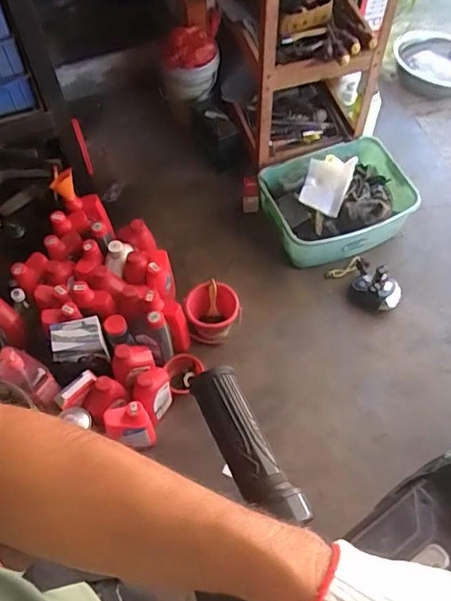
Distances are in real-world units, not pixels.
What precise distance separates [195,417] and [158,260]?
457mm

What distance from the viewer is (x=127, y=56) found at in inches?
76.53

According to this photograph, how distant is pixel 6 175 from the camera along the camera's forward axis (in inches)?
71.57

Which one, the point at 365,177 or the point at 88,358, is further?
the point at 365,177

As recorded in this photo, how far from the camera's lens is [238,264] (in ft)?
5.864

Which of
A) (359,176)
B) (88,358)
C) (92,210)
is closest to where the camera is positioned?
(88,358)

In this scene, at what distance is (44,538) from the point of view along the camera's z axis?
1.016ft

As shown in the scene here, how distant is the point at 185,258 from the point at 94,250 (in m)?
0.313

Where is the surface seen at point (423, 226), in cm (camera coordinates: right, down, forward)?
(67.0, -24.0, 184.3)

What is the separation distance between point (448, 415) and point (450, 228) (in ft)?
2.219

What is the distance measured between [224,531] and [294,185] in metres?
1.589

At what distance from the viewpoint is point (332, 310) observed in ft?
5.324

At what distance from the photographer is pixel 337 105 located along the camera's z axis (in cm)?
197.9

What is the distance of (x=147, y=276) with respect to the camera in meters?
1.463

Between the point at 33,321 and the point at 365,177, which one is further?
the point at 365,177

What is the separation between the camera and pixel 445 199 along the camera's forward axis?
1887mm

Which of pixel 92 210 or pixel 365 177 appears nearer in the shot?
pixel 92 210

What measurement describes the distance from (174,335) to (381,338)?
2.063ft

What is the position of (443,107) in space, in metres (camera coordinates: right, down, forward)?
(0.871, -0.756, 2.233)

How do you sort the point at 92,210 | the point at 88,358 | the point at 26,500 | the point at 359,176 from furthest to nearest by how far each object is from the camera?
the point at 359,176 → the point at 92,210 → the point at 88,358 → the point at 26,500

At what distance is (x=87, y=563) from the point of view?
310mm

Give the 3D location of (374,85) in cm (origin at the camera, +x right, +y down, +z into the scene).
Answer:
(45.1, -64.2, 170.6)

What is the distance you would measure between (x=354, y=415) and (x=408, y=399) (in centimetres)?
17.9
